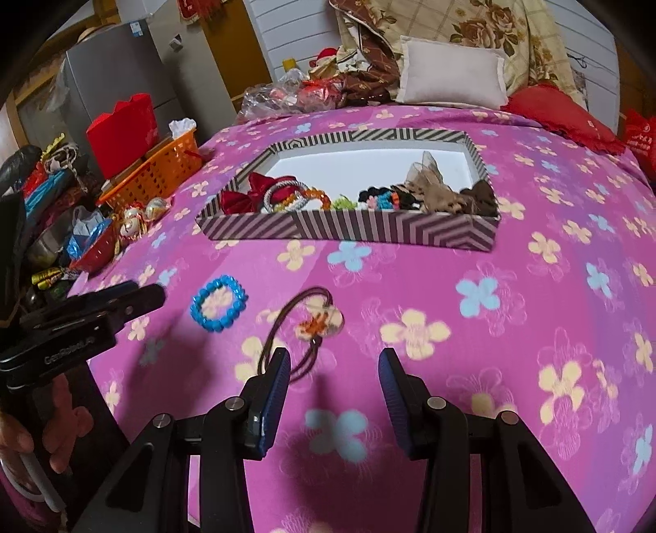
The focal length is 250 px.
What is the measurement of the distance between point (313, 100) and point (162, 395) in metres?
0.980

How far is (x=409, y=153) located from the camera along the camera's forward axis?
322 millimetres

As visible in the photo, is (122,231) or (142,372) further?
(122,231)

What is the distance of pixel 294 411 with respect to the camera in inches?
5.84

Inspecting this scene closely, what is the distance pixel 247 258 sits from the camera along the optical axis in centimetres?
25.7

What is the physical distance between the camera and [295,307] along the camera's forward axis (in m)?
0.200

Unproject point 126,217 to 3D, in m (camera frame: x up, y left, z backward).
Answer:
(0.163, 0.448, -0.404)

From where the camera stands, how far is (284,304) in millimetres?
204

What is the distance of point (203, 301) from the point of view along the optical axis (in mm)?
233

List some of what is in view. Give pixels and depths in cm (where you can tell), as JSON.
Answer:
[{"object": "red bowl", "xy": [94, 250]}, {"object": "orange basket", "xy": [160, 172], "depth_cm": 46.9}, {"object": "blue bead bracelet", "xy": [219, 303]}, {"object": "flower charm", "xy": [315, 324], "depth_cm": 17.9}, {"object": "striped box", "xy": [348, 225], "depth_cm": 21.5}, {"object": "red bow", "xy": [246, 192]}]

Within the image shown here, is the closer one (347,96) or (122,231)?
(122,231)

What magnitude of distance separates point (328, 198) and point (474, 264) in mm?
173

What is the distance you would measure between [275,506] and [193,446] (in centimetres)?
9.3

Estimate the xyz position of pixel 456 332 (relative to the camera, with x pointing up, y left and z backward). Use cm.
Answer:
(-2.8, -8.5, -15.4)

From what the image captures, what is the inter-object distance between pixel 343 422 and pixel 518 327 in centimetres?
13.6

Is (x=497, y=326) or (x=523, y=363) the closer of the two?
(x=523, y=363)

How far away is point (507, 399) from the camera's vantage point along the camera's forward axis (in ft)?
0.381

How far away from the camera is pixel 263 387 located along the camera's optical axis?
0.086m
